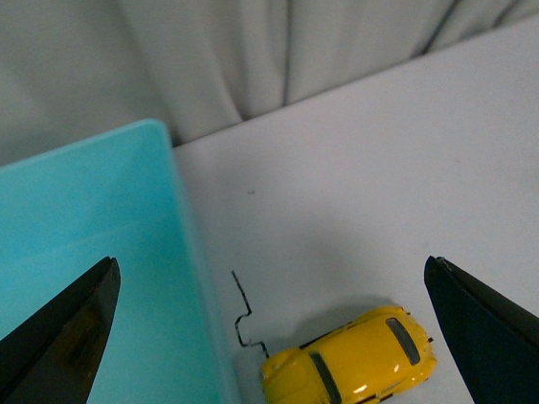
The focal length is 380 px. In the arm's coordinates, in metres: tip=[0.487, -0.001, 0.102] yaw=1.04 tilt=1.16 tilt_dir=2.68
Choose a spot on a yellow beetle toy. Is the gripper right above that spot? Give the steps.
Yellow beetle toy: pixel (349, 370)
Where the gripper would land: (285, 368)
Offset right in the picture ≈ 0.035 m
Offset up in the picture ≈ -0.004 m
Picture right, in the arm's axes = (cos(yaw), sin(yaw)) = (cos(1.04), sin(1.04)) = (0.506, 0.862)
Picture up, in the arm's axes = (-sin(yaw), cos(yaw)) = (-0.862, 0.506)
Move = offset right × picture right + offset up × picture up = 0.035 × (0.506, 0.862) + (-0.004) × (-0.862, 0.506) = (0.021, 0.028) m
Target = tip + move = (0.487, -0.001) + (0.021, 0.028) = (0.508, 0.027) m
Length of the move = √(0.021² + 0.028²) = 0.035 m
Lined up (within 0.02 m)? 0.035 ≥ 0.02, so no
